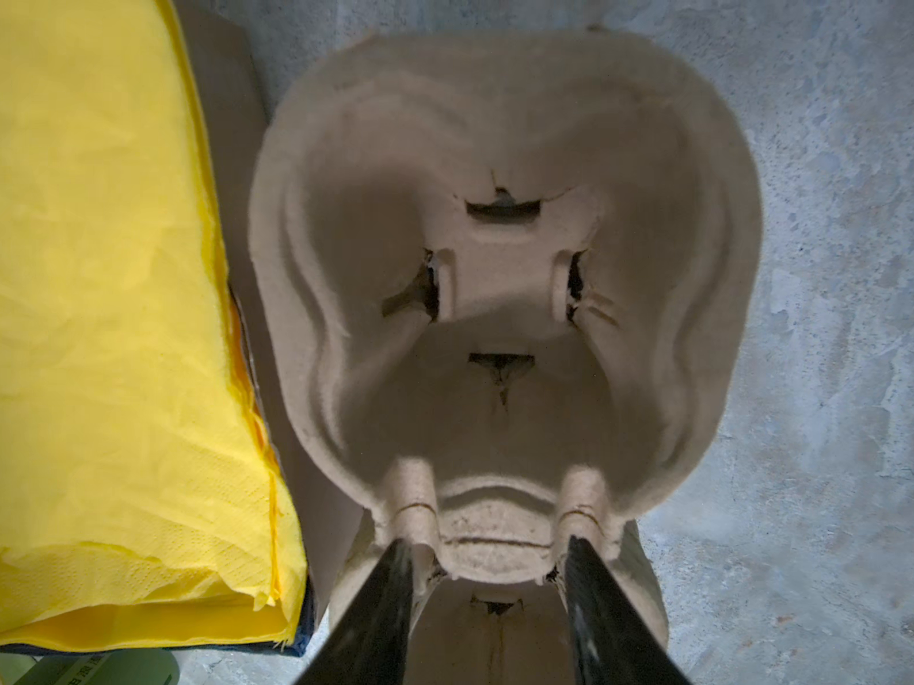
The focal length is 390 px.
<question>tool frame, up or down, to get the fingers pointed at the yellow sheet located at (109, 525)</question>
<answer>down</answer>
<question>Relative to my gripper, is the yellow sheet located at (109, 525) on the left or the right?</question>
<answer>left</answer>
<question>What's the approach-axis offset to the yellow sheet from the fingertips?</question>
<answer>~4.3 cm</answer>
